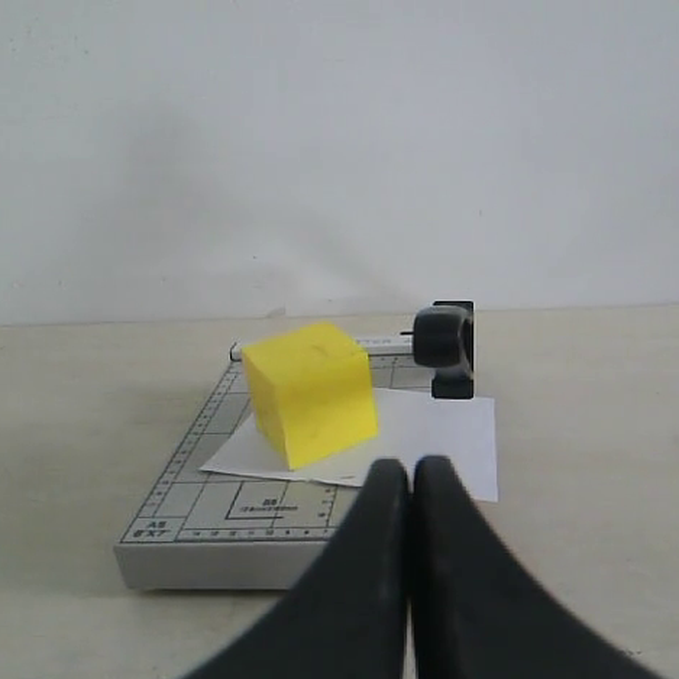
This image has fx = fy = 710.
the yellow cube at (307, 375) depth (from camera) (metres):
0.420
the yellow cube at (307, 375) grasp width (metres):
0.079
